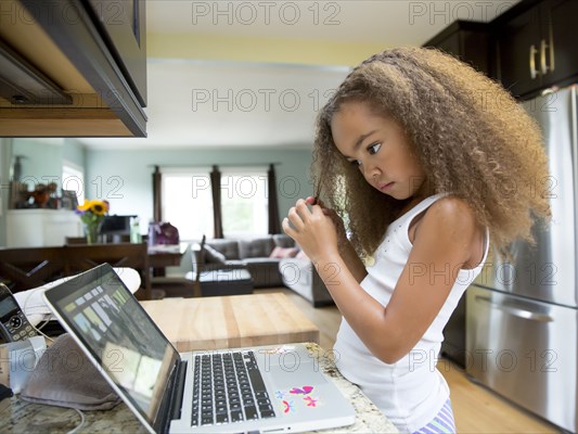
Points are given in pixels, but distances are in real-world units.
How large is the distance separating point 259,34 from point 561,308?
237 centimetres

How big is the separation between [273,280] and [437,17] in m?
4.54

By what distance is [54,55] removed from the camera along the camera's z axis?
18.7 inches

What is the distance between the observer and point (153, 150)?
7164 mm

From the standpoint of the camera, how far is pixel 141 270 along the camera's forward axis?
95.1 inches

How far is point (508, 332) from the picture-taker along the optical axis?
2096 millimetres

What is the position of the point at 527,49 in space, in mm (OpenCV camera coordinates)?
(1372, -963, 2256)

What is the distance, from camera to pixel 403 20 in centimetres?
249

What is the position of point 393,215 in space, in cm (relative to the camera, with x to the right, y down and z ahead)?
(25, 0, 96)

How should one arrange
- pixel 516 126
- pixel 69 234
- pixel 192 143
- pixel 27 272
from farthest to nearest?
pixel 192 143 → pixel 69 234 → pixel 27 272 → pixel 516 126

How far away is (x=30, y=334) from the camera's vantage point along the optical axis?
0.77 m

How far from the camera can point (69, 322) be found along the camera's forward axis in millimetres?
420

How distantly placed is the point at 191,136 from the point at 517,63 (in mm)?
4830

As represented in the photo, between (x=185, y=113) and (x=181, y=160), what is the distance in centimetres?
279

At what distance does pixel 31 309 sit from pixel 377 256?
2.47 ft

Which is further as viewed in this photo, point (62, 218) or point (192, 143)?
point (192, 143)

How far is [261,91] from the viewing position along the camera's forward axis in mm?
3876

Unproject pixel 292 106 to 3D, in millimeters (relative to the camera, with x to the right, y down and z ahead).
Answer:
(38, -1246, 4504)

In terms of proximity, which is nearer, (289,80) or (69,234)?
(289,80)

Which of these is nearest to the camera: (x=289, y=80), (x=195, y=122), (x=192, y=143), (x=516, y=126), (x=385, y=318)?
(x=385, y=318)

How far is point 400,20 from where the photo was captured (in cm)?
249

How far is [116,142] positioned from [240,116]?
9.10 ft

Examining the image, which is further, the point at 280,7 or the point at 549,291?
the point at 280,7
